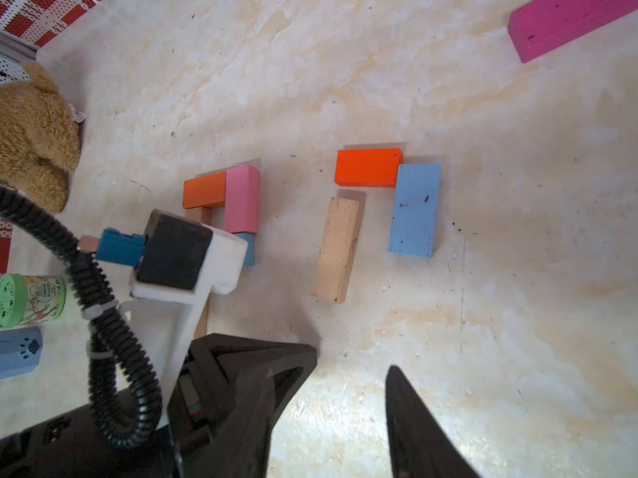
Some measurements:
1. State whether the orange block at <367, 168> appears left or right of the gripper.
right
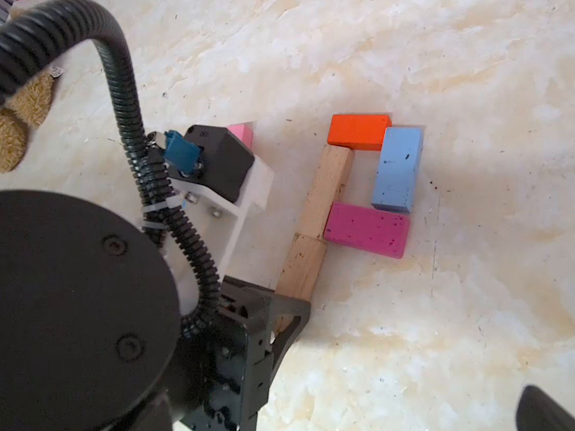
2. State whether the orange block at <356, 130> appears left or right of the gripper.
right
